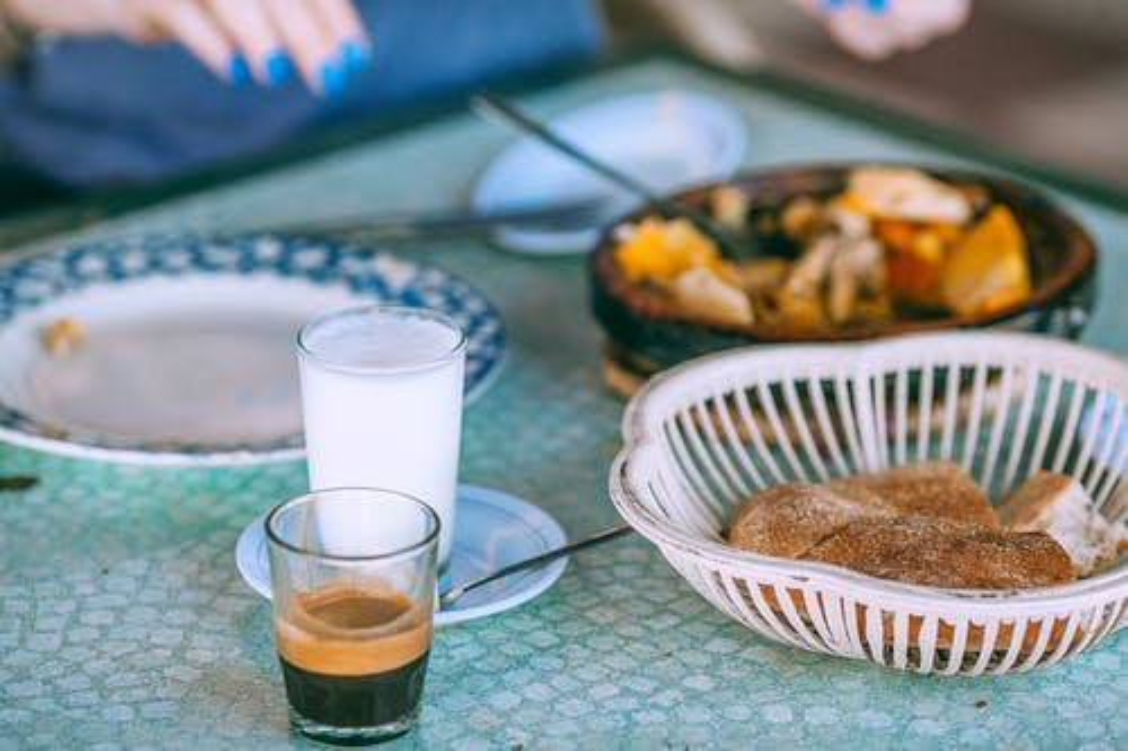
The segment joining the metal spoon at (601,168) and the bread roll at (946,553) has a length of 35.1 centimetres.
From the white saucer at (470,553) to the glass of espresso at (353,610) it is 13.2 centimetres.
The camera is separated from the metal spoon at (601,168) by 118.3 centimetres.
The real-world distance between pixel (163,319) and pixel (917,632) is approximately 46.2 centimetres.
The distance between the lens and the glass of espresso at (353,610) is 86.0 centimetres.
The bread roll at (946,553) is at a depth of 89.4 centimetres.
